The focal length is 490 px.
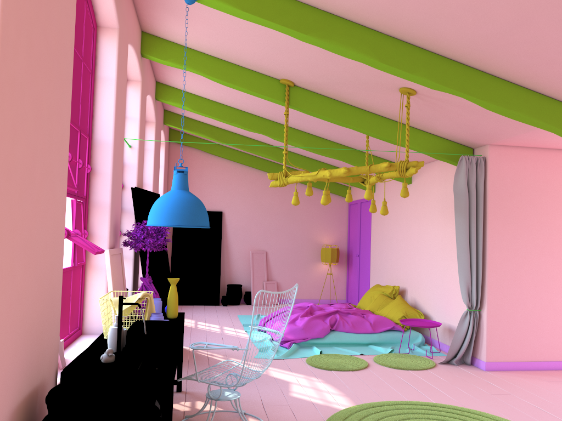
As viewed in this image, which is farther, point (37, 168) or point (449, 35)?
point (449, 35)

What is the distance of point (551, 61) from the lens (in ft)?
13.2

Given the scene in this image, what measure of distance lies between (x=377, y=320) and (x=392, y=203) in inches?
105

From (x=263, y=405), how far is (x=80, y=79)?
134 inches

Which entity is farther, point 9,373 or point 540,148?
point 540,148

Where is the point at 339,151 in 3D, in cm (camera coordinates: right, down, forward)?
(103, -113, 846)

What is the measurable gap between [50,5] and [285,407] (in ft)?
12.6

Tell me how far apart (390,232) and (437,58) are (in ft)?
17.8

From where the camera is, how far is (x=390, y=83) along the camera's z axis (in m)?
5.40

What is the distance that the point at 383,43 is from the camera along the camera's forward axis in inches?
172

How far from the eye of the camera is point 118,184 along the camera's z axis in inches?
189

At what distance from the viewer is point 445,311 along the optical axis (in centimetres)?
730

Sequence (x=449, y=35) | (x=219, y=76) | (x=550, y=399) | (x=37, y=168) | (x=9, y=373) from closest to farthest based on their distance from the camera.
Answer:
(x=9, y=373) < (x=37, y=168) < (x=449, y=35) < (x=550, y=399) < (x=219, y=76)

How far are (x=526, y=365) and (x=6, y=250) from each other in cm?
634

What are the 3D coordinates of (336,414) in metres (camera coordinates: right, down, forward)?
(0.51, 1.80, 4.42)

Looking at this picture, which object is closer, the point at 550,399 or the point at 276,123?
the point at 550,399

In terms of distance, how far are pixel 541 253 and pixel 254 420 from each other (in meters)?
4.44

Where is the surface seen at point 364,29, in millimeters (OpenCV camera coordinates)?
(748, -1671, 4349)

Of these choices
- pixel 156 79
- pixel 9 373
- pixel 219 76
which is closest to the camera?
pixel 9 373

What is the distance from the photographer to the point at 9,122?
2.04 metres

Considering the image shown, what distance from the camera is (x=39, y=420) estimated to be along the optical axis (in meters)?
2.59

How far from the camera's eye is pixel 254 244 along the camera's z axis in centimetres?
1186

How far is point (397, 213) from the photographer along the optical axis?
30.3ft
